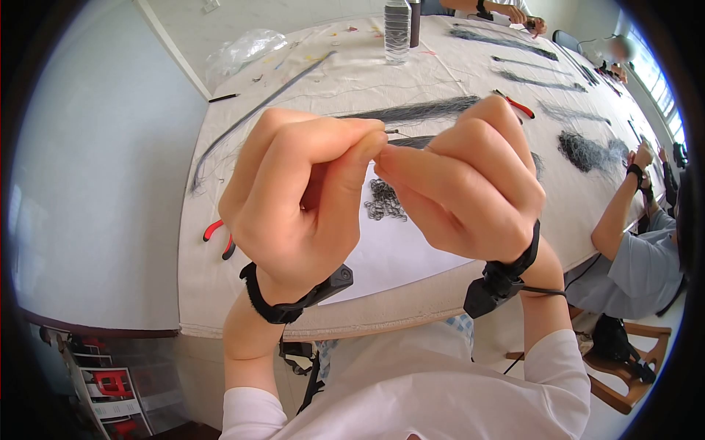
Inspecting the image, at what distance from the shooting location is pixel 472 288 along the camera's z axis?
0.174 meters

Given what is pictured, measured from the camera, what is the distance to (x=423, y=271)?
0.303 m

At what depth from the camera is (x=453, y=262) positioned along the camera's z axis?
30.4 cm

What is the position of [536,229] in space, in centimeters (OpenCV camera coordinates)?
(16.6, 0.8, 15.2)

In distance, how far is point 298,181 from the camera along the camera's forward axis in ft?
0.255

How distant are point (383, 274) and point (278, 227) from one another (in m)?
0.252

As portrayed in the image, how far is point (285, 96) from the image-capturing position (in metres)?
0.456

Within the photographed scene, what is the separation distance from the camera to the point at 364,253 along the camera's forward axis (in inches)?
12.69

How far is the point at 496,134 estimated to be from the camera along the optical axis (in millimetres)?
72

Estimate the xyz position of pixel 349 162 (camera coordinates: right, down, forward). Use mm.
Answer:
(-1, -24, 90)

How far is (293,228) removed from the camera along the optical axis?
0.298 ft

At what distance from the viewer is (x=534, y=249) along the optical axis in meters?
0.150

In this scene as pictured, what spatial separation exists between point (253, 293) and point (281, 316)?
30mm

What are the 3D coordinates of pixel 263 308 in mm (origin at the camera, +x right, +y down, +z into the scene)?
(-73, 72, 164)
